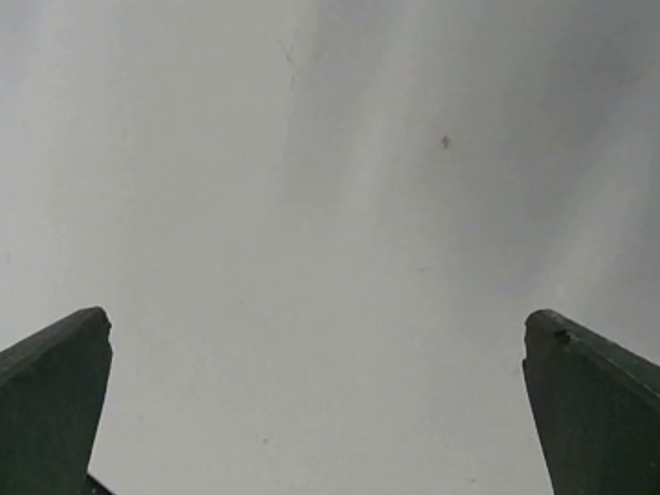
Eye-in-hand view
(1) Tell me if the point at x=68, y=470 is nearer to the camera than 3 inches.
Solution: No.
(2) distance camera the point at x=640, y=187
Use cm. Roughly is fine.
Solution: 21 centimeters.
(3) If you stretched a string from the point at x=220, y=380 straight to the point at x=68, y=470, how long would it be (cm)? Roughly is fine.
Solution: 20 centimeters.
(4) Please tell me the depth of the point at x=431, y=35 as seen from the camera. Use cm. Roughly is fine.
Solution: 24 centimeters.
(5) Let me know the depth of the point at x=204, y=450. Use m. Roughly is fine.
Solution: 0.34 meters.
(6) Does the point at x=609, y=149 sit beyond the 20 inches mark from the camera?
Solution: No.
